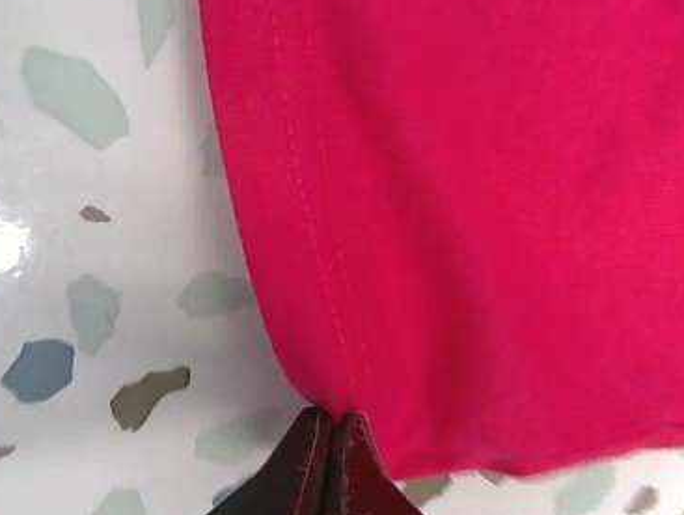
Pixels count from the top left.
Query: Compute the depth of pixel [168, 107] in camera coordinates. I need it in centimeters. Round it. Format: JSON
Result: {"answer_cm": 14}
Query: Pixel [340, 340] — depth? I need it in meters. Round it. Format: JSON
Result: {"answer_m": 0.16}
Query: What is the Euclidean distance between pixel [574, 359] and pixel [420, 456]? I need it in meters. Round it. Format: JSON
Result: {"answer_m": 0.05}
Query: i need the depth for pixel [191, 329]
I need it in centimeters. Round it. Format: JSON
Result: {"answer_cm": 15}
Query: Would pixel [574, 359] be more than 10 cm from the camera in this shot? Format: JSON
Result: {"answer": true}
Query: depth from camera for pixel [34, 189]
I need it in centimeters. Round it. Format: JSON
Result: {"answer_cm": 14}
